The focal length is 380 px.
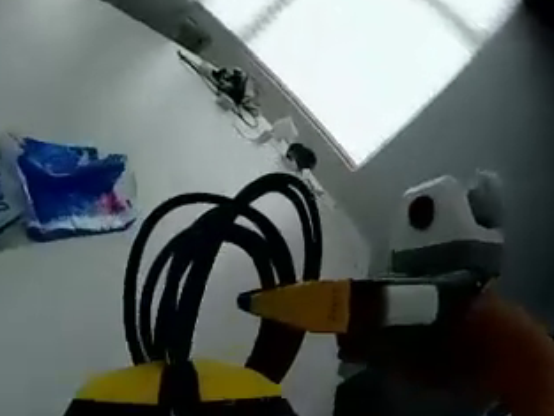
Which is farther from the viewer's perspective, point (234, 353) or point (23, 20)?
point (23, 20)

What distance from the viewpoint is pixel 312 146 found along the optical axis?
2263 mm

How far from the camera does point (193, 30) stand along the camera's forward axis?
93.94 inches

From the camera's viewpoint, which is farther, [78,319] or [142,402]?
[78,319]

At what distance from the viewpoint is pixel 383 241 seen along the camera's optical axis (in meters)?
2.166

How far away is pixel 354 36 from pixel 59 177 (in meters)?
2.271

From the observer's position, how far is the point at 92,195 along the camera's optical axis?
1.056 feet

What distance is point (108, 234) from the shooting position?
31.6 cm

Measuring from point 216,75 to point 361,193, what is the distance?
1147 millimetres

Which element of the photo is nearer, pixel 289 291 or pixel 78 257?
pixel 289 291

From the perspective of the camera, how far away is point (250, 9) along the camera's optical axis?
2.327 meters

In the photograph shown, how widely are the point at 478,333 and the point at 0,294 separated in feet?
0.989

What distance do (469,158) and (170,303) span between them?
2.242m

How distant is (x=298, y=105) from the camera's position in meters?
2.272

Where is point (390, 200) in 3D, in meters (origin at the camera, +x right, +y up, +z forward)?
(0.678, 0.037, 2.151)

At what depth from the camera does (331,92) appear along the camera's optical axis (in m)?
2.230

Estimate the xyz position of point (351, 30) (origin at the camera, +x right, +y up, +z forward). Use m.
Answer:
(0.526, 1.095, 2.167)
